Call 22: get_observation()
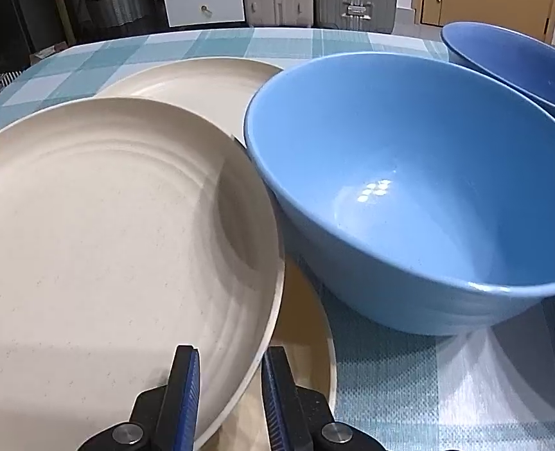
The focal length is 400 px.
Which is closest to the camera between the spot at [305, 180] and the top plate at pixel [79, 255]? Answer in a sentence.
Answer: It looks like the top plate at pixel [79, 255] is nearer.
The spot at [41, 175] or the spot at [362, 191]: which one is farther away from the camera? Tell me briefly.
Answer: Looks like the spot at [362, 191].
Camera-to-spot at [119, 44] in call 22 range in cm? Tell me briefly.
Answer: 52.7 cm, roughly.
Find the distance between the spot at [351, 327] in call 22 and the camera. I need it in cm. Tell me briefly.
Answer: Around 20.5 cm.
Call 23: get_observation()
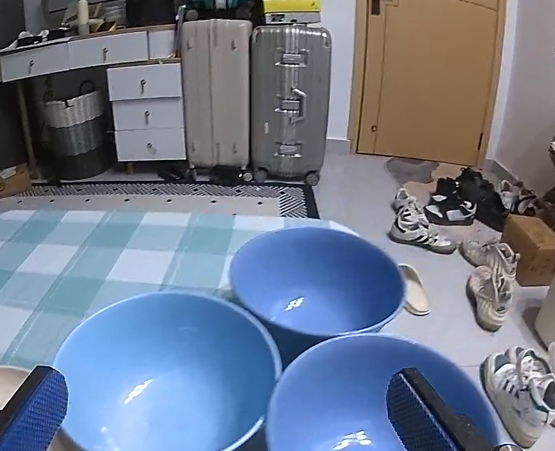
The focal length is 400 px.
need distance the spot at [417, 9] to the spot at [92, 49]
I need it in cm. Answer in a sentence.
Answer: It's about 204.4 cm.
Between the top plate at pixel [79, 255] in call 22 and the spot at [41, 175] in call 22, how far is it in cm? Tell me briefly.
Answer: Estimated: 6.9 cm.
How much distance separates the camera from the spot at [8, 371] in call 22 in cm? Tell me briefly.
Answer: Approximately 13.6 cm.
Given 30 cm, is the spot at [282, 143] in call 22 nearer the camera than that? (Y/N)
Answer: Y
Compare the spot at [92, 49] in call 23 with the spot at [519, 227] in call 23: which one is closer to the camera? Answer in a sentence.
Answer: The spot at [519, 227] in call 23 is in front.
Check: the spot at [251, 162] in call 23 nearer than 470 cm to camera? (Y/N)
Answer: Y
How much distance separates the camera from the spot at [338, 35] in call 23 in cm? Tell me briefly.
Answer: 232.3 cm or so.
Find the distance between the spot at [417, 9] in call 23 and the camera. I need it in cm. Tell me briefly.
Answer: 227.2 cm, roughly.
